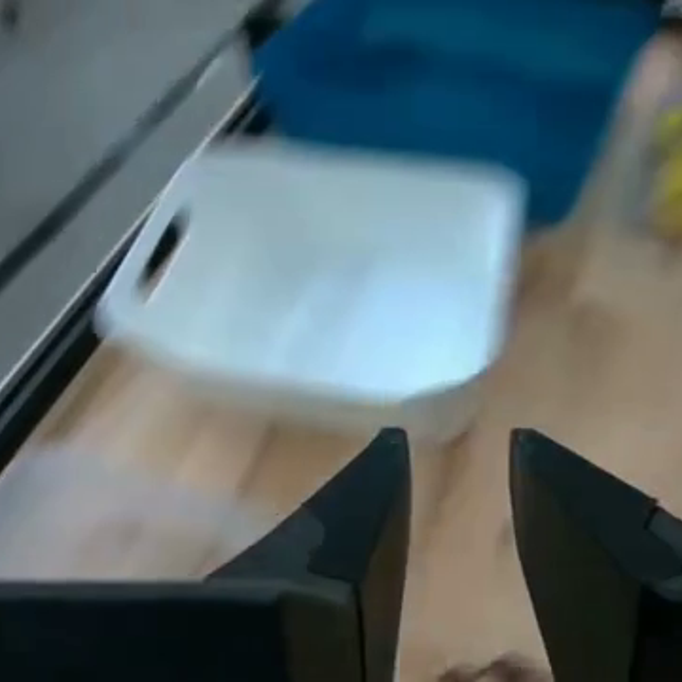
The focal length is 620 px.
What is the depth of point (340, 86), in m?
0.526
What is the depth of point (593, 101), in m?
0.494
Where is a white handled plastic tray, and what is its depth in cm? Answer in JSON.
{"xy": [326, 304], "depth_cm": 39.3}
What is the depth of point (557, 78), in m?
0.516
